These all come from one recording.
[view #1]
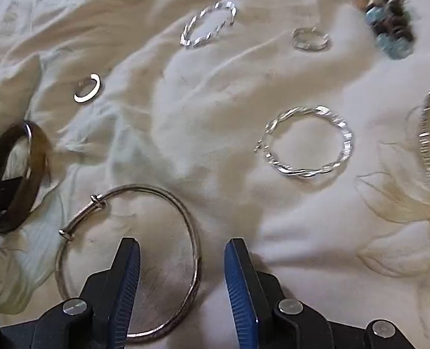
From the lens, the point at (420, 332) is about 8 centimeters away.
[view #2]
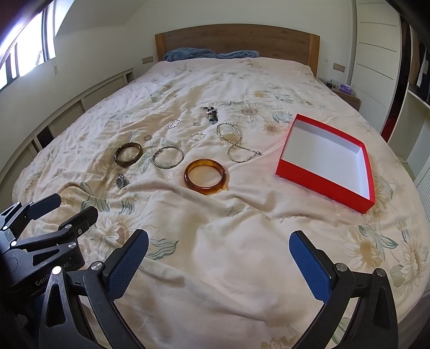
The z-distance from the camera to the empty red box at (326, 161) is 31 centimeters.
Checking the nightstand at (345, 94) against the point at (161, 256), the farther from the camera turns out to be the nightstand at (345, 94).
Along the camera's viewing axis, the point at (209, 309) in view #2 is 14 centimeters out.
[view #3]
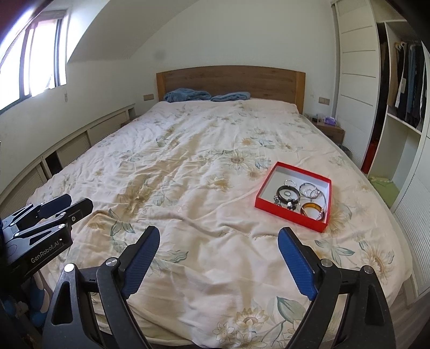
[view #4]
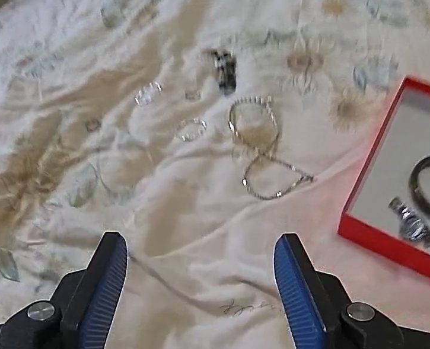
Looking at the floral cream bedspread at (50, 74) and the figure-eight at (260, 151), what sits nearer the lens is the figure-eight.
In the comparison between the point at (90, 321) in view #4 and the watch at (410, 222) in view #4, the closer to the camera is the point at (90, 321) in view #4.
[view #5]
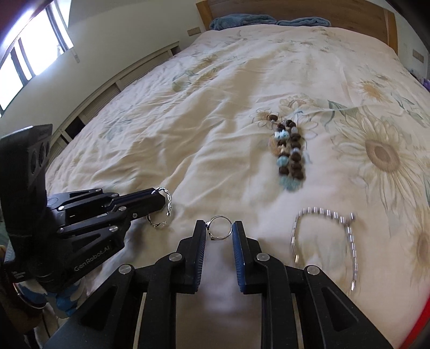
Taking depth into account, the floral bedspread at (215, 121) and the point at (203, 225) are 15 centimeters apart.
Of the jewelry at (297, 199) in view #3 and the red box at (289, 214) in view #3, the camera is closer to the red box.
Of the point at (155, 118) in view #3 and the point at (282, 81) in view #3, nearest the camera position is the point at (155, 118) in view #3.
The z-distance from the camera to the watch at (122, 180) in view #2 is 30 centimeters.
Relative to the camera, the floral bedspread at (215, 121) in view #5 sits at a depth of 21 centimeters.
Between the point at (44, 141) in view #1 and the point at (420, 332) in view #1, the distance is 21 centimeters.
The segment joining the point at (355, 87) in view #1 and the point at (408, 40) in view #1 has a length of 5 centimeters.
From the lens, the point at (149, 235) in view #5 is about 15 centimeters away.
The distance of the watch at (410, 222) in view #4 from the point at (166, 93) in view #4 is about 35 centimeters.
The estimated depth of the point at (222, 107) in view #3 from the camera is 137 centimeters.
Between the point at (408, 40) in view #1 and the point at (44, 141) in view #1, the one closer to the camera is the point at (408, 40) in view #1.
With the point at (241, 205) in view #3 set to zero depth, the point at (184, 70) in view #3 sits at 124 centimeters.
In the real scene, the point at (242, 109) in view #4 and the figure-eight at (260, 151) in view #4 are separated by 7 centimeters, point to point.
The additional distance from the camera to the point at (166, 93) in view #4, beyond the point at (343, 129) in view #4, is 10 centimeters.
